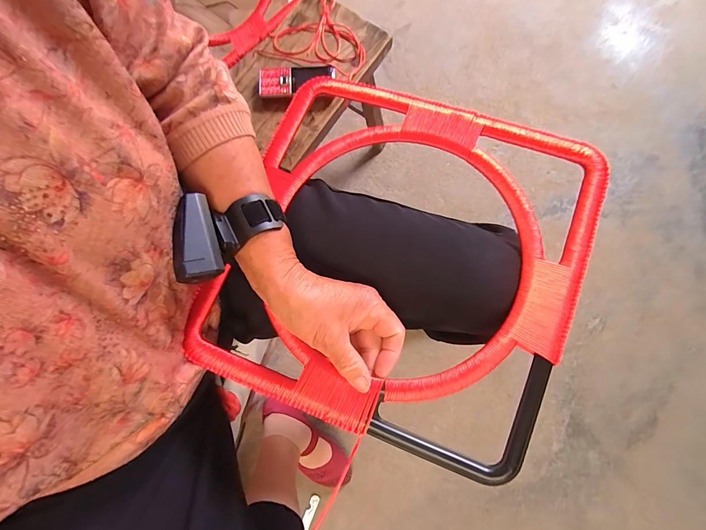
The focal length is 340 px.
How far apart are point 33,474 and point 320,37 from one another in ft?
2.302

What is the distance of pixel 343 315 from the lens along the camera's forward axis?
0.947 ft

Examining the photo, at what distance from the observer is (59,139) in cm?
18.0

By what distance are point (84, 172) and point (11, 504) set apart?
19.2 centimetres

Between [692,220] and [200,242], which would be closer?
[200,242]

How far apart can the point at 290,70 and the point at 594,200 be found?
1.666 ft

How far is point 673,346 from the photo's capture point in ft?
2.698

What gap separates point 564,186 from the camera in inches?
36.10

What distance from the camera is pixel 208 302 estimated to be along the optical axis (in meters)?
0.334

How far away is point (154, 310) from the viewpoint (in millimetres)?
271

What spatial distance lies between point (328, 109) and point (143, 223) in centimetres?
45.1

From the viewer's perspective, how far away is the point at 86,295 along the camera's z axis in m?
0.213

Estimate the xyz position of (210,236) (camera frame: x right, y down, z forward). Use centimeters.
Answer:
(-11.6, -2.3, 27.7)

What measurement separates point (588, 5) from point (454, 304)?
1231 mm

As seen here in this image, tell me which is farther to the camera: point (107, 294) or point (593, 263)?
point (593, 263)

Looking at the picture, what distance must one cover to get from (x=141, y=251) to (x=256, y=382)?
0.154 meters

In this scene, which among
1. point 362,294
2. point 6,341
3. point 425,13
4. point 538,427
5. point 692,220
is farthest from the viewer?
point 425,13

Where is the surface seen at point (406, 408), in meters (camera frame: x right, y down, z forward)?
(0.124, 0.332, 0.790)

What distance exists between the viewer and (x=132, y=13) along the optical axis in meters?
0.237

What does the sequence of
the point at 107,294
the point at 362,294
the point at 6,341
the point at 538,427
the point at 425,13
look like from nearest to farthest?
the point at 6,341 → the point at 107,294 → the point at 362,294 → the point at 538,427 → the point at 425,13

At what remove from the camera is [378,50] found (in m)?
0.625

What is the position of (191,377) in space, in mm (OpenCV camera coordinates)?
(-146, 101, 307)
